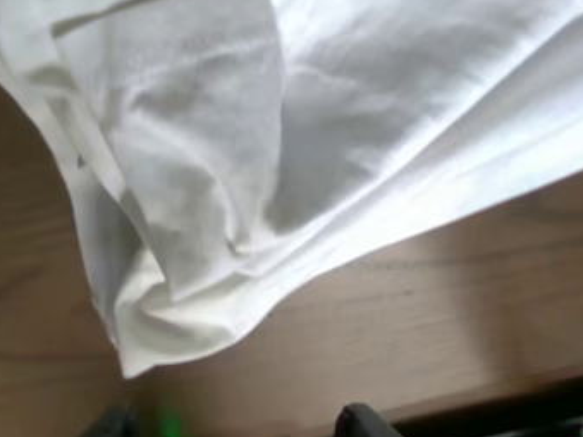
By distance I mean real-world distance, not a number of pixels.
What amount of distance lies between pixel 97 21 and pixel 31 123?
0.074 meters

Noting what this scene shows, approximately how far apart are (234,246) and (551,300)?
20.6cm

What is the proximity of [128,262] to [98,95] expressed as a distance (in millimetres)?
104

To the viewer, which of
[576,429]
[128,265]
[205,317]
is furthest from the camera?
[576,429]

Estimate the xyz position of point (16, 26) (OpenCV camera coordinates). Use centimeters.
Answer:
(-8.0, -5.6, 15.7)

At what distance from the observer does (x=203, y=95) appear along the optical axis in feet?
0.550

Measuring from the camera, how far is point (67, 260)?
0.257m

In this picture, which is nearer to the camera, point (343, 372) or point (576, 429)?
point (343, 372)

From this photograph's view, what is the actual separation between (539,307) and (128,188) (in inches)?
9.29

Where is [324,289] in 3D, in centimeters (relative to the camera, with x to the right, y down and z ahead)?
(1.6, 3.7, 28.8)

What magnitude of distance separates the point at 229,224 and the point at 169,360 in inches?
3.44

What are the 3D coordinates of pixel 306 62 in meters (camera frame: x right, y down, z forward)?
(0.005, -0.052, 0.192)

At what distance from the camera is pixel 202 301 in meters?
0.226

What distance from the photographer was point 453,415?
37.0 centimetres

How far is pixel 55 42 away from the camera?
16.2 centimetres

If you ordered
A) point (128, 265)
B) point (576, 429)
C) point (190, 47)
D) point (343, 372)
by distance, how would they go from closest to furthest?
point (190, 47) < point (128, 265) < point (343, 372) < point (576, 429)

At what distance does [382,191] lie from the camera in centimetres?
21.4

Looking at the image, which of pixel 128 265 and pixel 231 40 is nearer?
pixel 231 40

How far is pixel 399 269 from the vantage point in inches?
11.27

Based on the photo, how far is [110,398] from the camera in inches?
12.63

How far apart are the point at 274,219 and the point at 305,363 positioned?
0.161 m

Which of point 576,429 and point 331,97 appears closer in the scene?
point 331,97

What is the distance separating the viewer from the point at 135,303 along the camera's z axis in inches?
8.76
